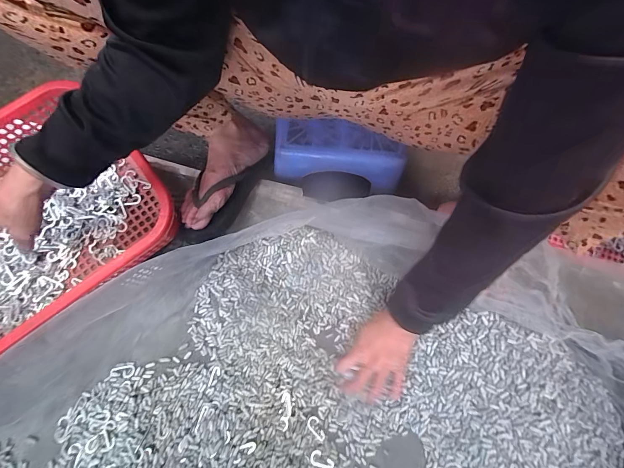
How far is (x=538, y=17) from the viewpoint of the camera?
0.140 metres

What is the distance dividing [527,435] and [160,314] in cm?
56.8

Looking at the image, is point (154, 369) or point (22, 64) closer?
point (154, 369)

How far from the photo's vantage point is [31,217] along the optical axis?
1.114 ft

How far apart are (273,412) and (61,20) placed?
53.0cm

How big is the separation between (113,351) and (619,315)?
2.756 ft

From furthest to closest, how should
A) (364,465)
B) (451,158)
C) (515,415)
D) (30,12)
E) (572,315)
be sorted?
(451,158) → (572,315) → (364,465) → (515,415) → (30,12)

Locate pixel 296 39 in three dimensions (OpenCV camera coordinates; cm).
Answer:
(-1.2, -15.6, 25.2)

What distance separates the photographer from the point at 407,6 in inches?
7.13

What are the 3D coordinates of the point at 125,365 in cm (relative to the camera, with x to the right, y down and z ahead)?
(-29.8, 21.0, 49.6)

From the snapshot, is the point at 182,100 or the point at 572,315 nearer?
the point at 182,100

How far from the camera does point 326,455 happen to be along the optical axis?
47.2 centimetres

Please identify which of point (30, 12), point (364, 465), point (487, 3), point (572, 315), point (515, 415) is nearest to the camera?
point (487, 3)

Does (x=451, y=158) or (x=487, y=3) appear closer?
(x=487, y=3)

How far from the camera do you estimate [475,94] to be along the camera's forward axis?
31.9 cm

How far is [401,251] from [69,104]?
469 millimetres

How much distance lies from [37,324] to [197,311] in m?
0.204

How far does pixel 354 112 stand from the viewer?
0.431 metres

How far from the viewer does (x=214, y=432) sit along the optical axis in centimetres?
43.2

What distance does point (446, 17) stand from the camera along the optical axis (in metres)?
0.172

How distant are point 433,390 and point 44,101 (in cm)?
73.7

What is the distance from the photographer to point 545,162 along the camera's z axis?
205mm

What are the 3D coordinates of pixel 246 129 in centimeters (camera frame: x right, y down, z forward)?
(-10.7, -17.1, 51.2)
